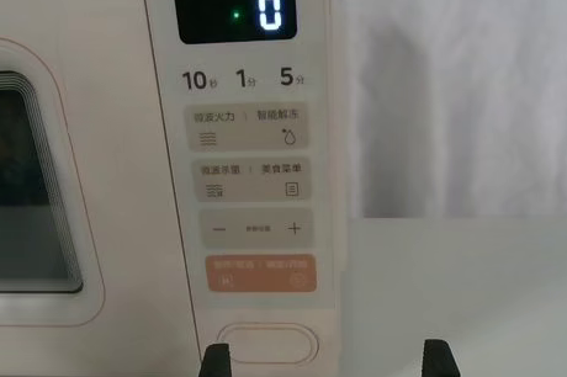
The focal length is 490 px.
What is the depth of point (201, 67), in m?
0.220
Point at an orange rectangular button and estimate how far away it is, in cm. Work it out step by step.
Pixel: (259, 272)
Edges: (207, 274), (316, 273)
Apparent size = sqrt((316 - 207)^2 + (274 - 273)^2) = 109 px
Real size: about 5.8 cm
Distance = focal length * real size / apparent size = 490 * 5.8 / 109 = 26.1 cm
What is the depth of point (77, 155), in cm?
24.2
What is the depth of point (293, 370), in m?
0.282
